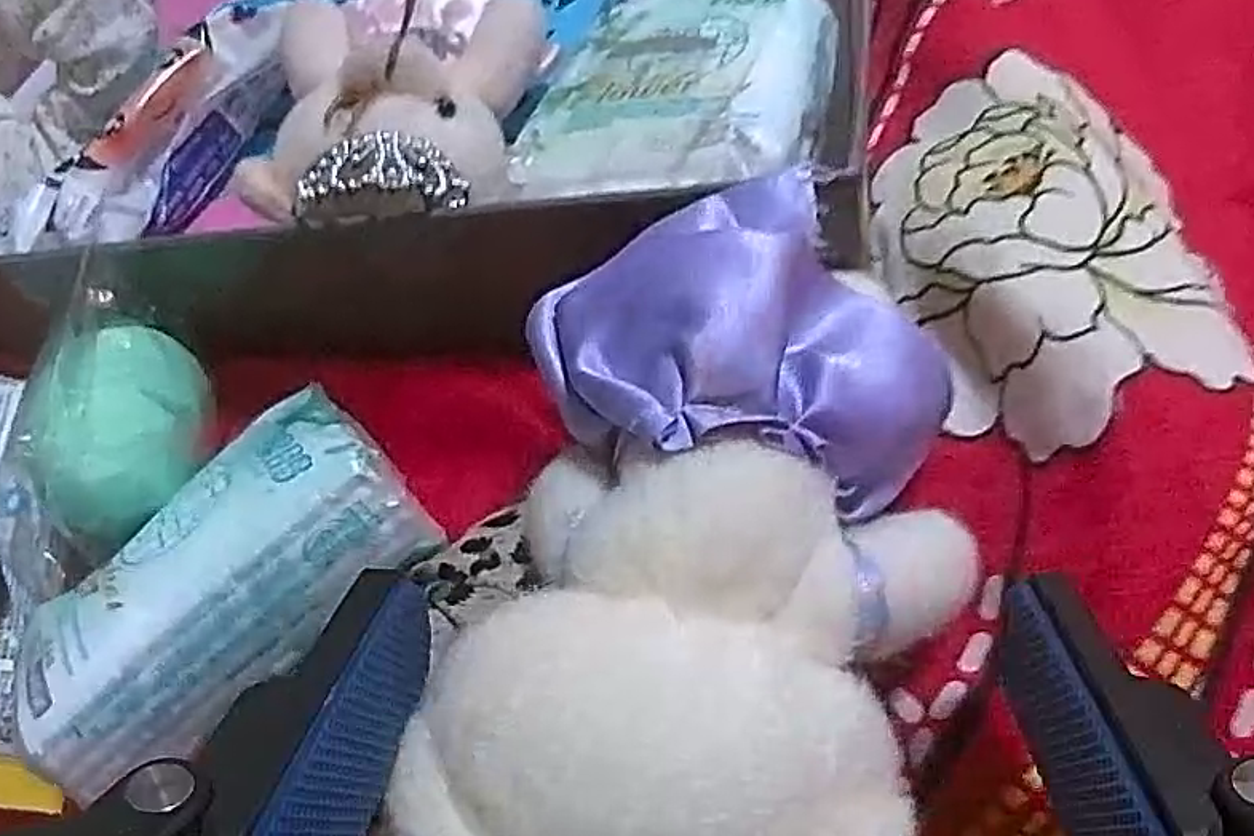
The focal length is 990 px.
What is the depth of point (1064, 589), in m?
0.104
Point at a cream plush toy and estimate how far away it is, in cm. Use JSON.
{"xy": [655, 748], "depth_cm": 9.4}
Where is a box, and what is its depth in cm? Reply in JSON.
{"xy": [388, 286], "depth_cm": 17.6}
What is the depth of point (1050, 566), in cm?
13.7
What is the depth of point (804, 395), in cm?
12.7
